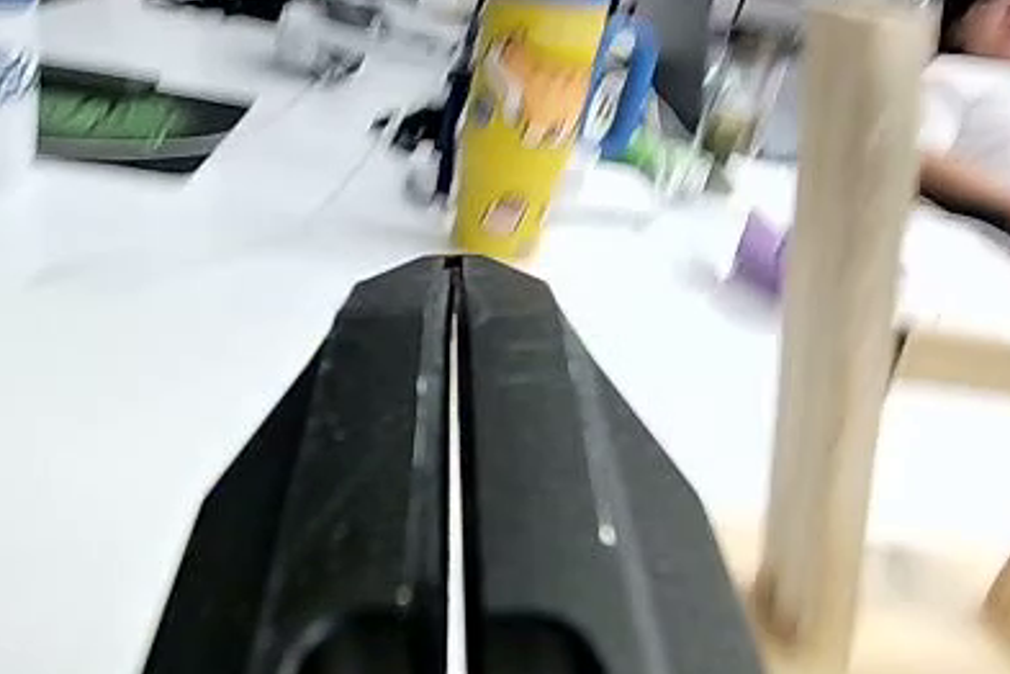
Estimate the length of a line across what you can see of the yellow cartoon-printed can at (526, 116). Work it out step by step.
True size ~ 7.7 cm
Edge pixels: (469, 105), (580, 127)
Apparent size = sqrt((580 - 469)**2 + (127 - 105)**2) = 113 px
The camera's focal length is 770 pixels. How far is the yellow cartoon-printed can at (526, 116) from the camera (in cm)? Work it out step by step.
Depth = focal length * true size / apparent size = 770 * 7.7 / 113 = 52.5 cm
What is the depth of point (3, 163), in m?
0.519
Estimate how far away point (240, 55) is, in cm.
102.7
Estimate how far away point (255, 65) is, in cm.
99.6
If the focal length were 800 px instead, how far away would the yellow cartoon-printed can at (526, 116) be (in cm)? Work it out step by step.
Depth = focal length * true size / apparent size = 800 * 7.7 / 113 = 54.5 cm
